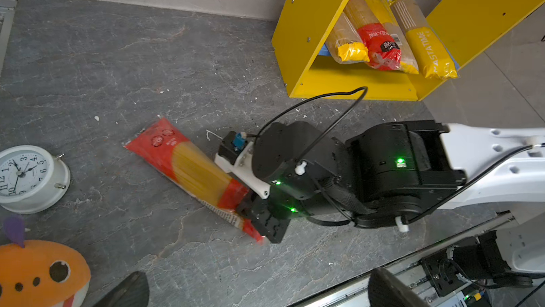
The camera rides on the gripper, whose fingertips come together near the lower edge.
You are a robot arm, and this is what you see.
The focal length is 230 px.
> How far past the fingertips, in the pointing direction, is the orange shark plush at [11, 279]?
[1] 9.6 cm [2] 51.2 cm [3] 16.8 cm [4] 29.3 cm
1
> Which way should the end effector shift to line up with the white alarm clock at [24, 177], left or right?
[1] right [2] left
2
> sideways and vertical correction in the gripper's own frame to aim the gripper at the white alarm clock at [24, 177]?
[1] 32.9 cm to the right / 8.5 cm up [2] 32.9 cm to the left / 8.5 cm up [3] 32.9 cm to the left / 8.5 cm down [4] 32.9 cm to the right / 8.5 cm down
3
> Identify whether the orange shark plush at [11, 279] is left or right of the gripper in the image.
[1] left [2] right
1
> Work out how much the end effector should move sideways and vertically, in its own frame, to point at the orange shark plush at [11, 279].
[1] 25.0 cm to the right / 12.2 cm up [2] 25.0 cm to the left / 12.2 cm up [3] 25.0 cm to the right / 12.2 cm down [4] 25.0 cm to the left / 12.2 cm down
4
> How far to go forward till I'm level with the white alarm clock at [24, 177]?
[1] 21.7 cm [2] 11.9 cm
1
